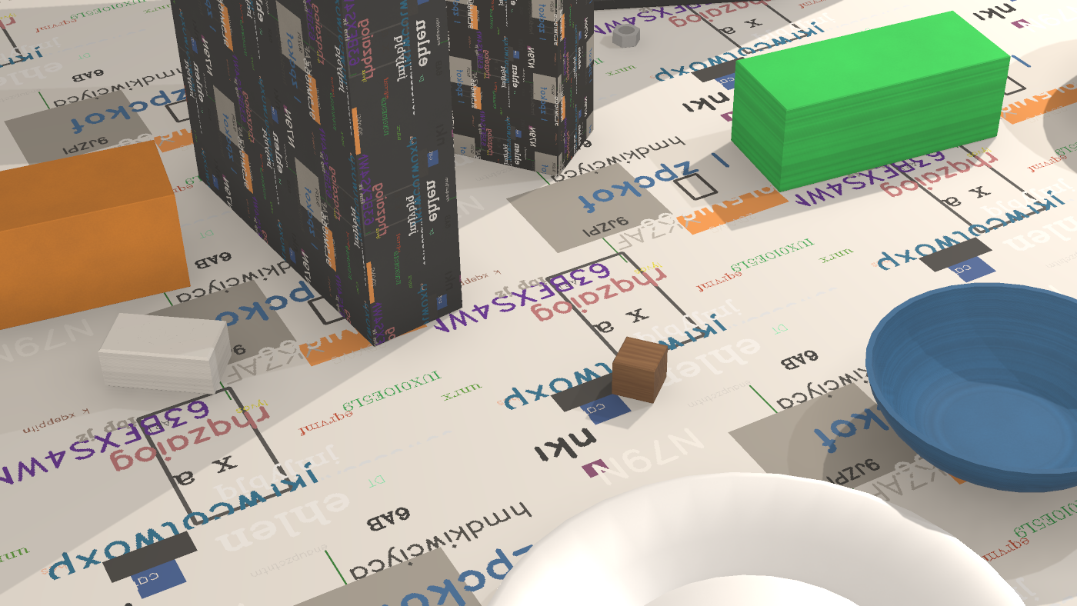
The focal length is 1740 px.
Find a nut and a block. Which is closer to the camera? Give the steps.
Nut: pixel (626, 35), depth ≈ 113.3 cm
Block: pixel (868, 99), depth ≈ 98.9 cm
Compare the depths: 98.9 < 113.3
Closer to the camera: block
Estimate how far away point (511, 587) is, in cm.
74.3
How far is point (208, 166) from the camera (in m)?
1.003
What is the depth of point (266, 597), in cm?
76.4
